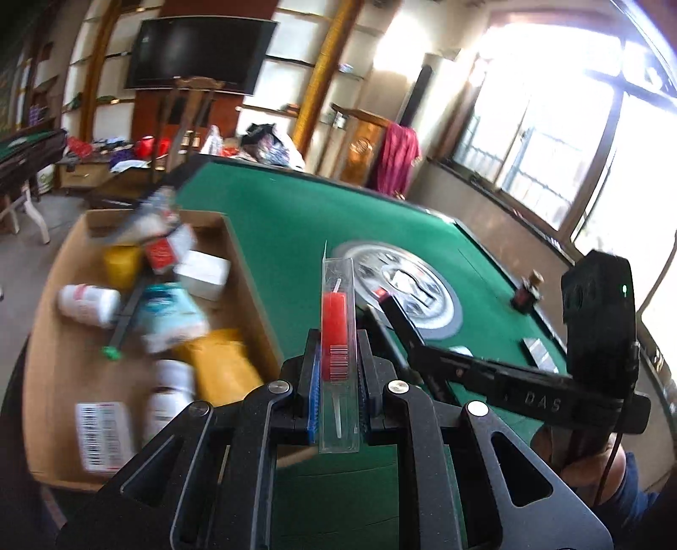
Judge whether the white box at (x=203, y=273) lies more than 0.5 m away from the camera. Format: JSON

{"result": false}

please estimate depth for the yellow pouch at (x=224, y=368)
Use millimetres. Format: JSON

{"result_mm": 168}

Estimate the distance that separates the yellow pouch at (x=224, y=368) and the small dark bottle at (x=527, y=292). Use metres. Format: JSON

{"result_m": 0.578}

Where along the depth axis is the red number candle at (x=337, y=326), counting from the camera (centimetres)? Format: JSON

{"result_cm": 10.8}

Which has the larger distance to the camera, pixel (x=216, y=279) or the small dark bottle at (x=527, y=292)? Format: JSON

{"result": "small dark bottle at (x=527, y=292)"}

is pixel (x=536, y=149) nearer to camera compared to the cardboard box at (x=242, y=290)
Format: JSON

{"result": false}

